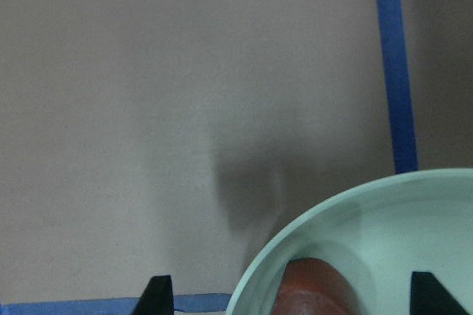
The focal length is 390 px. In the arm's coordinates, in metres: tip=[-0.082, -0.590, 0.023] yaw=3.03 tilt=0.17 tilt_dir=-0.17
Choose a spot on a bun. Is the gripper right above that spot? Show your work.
Bun: at (311, 307)
Where the gripper would land: (288, 284)
Gap right in the image ~ 0.010 m
Gap up in the image ~ -0.005 m
Image right, in the arm's axes = (cos(yaw), sin(yaw)) = (cos(3.03), sin(3.03)) = (-0.994, 0.111)
Image up, in the arm's axes = (-sin(yaw), cos(yaw)) = (-0.111, -0.994)
Move = gap right * image right + gap up * image up = 0.010 * (-0.994, 0.111) + (-0.005) * (-0.111, -0.994) = (-0.009, 0.006) m
Target = tip + move = (-0.082, -0.590) + (-0.009, 0.006) = (-0.091, -0.584) m
Length of the move = sqrt((-0.009)**2 + 0.006**2) = 0.011 m
Lined up (within 0.02 m)? 0.011 < 0.02, so yes
